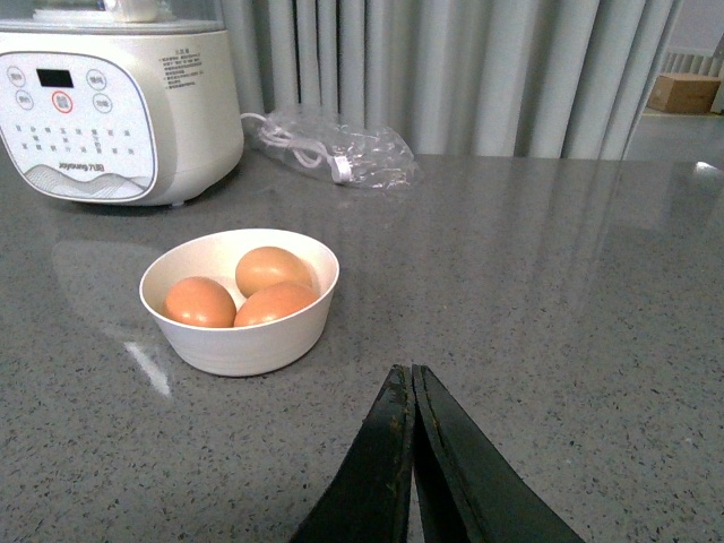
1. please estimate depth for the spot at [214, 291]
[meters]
0.269 meters
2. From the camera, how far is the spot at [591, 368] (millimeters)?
279 millimeters
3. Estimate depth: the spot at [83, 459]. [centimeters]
21.6 centimeters
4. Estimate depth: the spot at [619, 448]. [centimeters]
22.8 centimeters
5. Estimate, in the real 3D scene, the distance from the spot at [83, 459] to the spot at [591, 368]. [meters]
0.287 meters
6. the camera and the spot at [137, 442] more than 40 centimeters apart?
no
